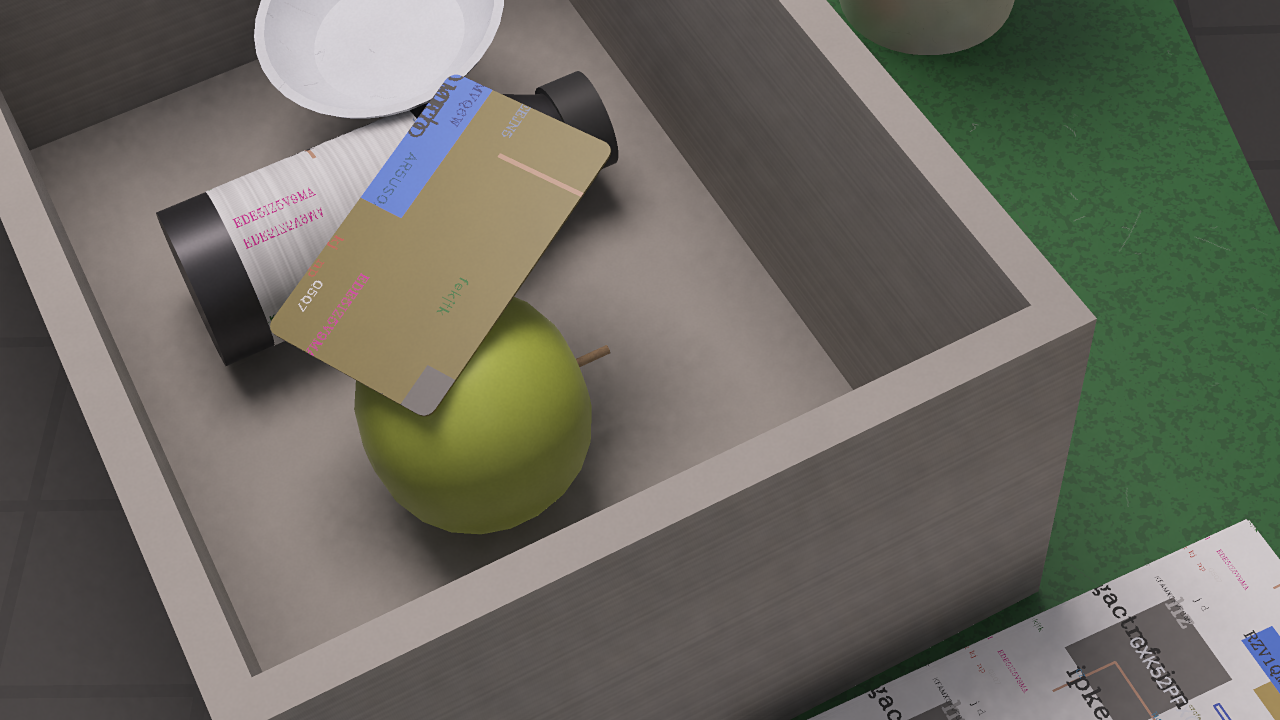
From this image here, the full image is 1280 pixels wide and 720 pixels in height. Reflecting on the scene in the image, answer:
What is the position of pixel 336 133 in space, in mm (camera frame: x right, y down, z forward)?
(-97, -72, 616)

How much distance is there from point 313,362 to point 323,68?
0.09 metres

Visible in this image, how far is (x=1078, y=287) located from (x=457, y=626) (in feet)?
0.85

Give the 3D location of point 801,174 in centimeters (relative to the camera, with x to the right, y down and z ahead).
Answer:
(4.3, -4.9, 51.0)

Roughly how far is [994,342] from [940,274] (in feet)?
0.15

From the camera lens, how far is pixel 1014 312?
424 millimetres

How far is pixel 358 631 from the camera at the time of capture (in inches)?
14.90

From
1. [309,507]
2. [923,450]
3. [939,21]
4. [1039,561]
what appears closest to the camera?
[923,450]

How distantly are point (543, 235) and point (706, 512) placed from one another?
0.12 m

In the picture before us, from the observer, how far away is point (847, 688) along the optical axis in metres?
0.49

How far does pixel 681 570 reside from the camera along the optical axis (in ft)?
1.33

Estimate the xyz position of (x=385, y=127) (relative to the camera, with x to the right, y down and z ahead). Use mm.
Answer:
(-73, -67, 553)

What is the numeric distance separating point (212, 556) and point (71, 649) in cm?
4.4

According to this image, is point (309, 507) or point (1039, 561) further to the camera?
point (309, 507)

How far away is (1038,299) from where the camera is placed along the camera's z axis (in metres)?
0.41

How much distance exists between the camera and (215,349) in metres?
0.57

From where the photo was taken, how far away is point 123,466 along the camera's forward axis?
405 millimetres

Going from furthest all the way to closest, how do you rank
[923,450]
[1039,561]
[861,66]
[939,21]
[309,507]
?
[939,21]
[309,507]
[1039,561]
[861,66]
[923,450]

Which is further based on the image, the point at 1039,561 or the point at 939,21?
the point at 939,21

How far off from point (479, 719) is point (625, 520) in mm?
58

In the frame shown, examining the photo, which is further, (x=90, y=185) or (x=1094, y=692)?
(x=90, y=185)

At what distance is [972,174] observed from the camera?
0.44m

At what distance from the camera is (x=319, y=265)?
50.0 centimetres
